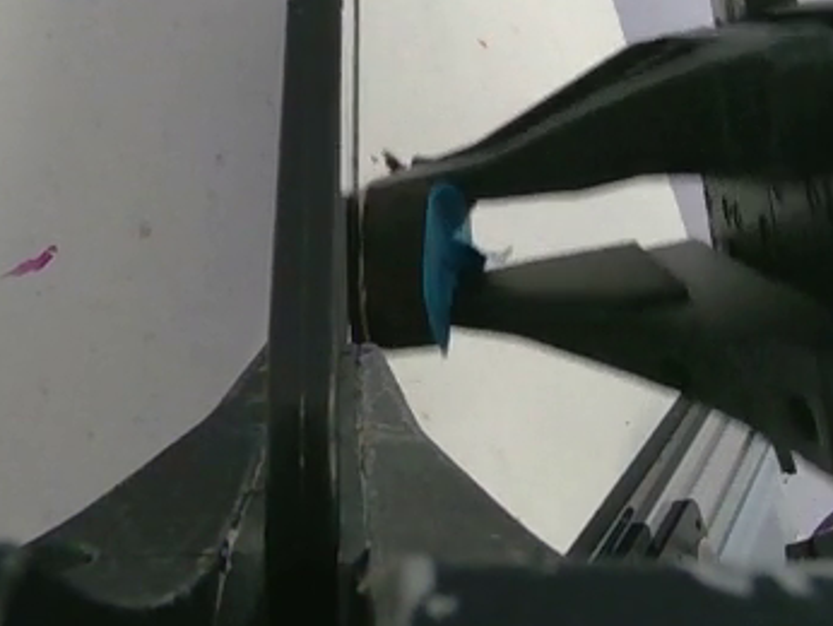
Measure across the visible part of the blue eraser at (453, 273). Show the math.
True size ≈ 3.3 cm
Endpoints: (449, 343), (458, 189)
Size in pixels = √((458 − 449)² + (343 − 189)²) = 154 px
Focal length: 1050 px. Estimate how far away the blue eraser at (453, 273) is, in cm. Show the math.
Depth = focal length × true size / size in pixels = 1050 × 3.3 / 154 = 22.5 cm
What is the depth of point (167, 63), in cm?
32.2
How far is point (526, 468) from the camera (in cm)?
44.9
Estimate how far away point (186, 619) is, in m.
0.055
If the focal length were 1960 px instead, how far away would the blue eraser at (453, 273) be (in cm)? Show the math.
Depth = focal length × true size / size in pixels = 1960 × 3.3 / 154 = 42.0 cm
